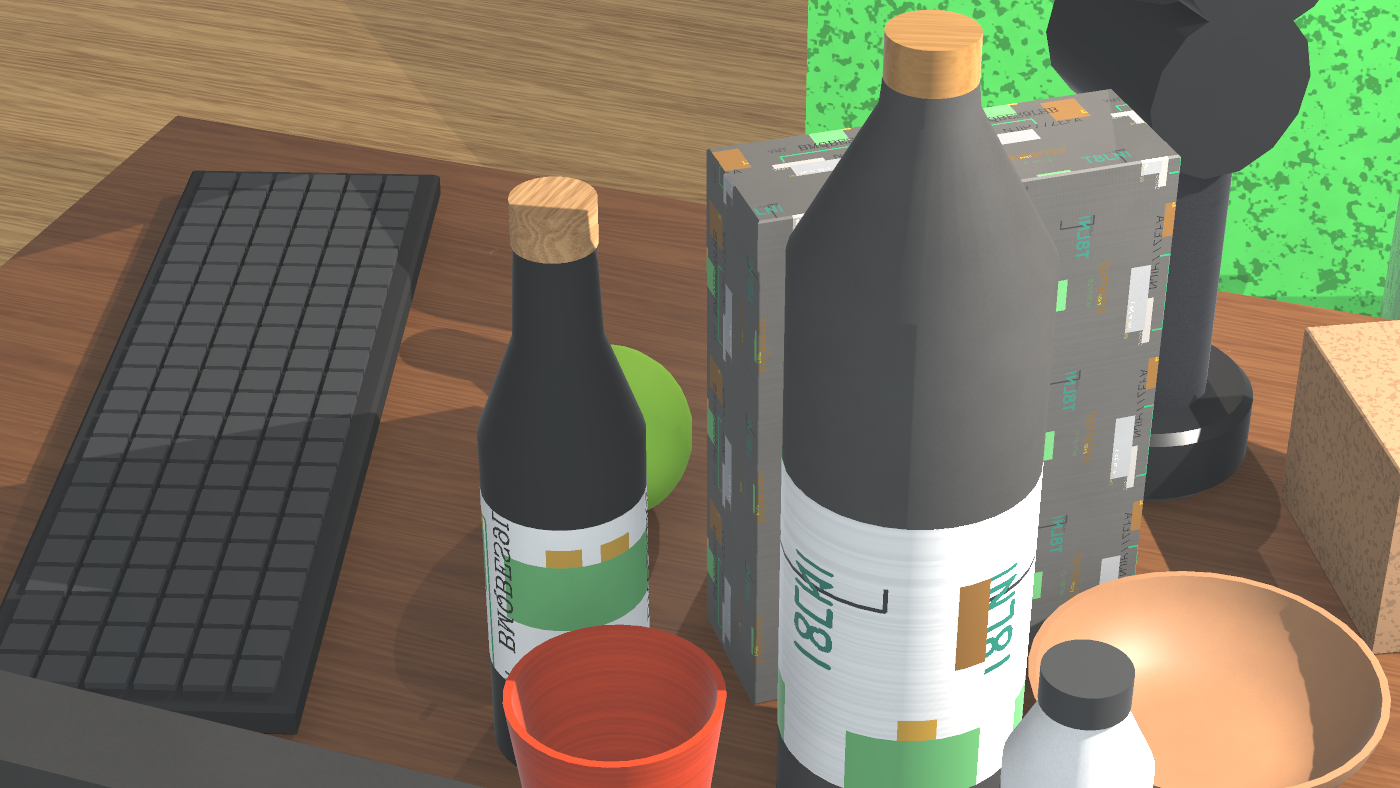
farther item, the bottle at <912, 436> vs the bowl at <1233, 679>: the bowl
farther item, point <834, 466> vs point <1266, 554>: point <1266, 554>
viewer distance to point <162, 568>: 105.3 cm
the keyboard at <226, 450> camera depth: 112.1 cm
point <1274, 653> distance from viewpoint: 100.4 cm
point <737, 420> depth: 95.4 cm
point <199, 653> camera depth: 100.3 cm
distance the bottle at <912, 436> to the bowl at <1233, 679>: 25.6 cm
